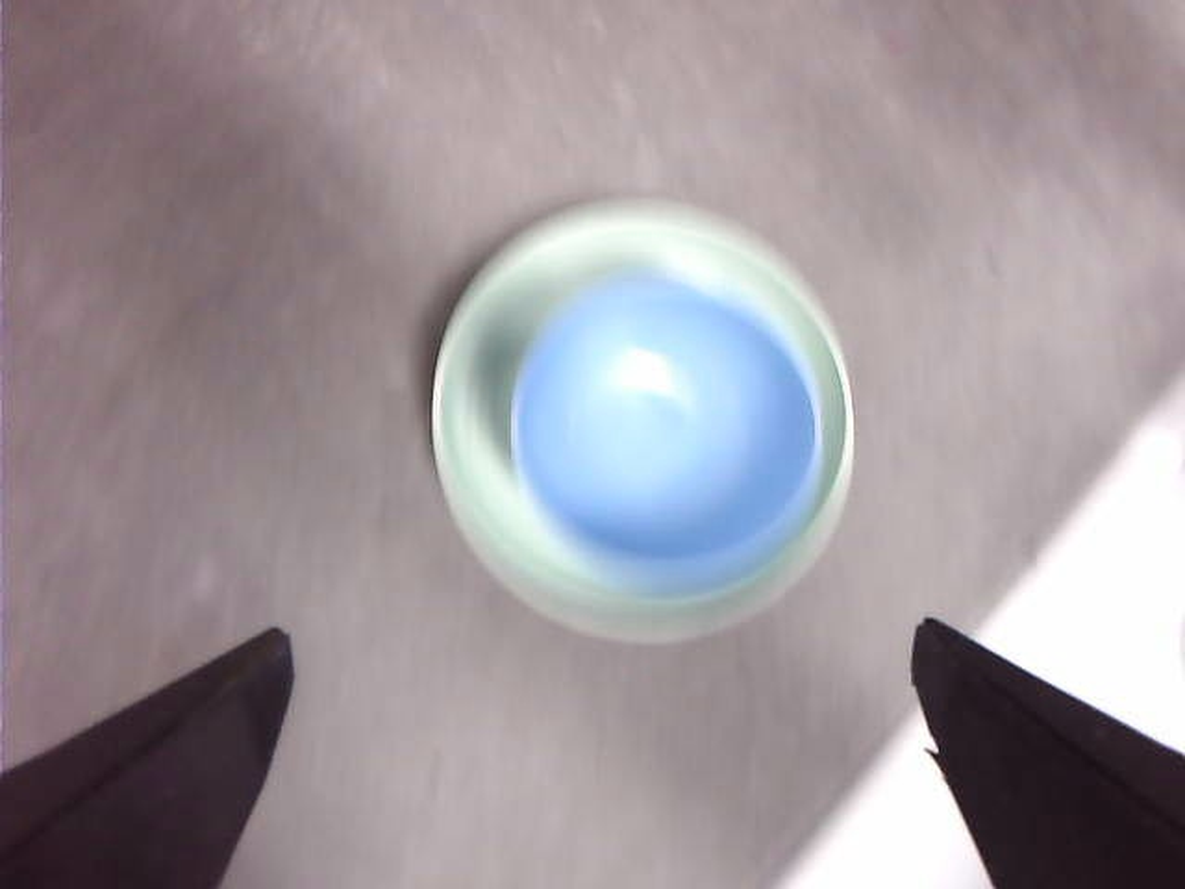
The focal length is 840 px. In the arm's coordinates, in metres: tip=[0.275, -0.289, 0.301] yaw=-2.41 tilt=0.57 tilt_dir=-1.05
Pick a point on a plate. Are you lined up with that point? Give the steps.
Plate: pixel (486, 432)
Where the gripper would land: (532, 624)
Error right in the picture ≈ -0.023 m
Error up in the picture ≈ 0.087 m
Picture right, in the arm's axes = (cos(yaw), sin(yaw)) = (cos(-2.41), sin(-2.41)) = (-0.744, -0.668)
Picture up, in the arm's axes = (-sin(yaw), cos(yaw)) = (0.668, -0.744)
Move = error right · picture right + error up · picture up = -0.023 · (-0.744, -0.668) + 0.087 · (0.668, -0.744) = (0.075, -0.049) m
New position = tip + move = (0.275, -0.289) + (0.075, -0.049) = (0.350, -0.338) m
Length of the move = √(0.075² + (-0.049)²) = 0.090 m
Lined up (within 0.02 m)? 0.090 ≥ 0.02, so no
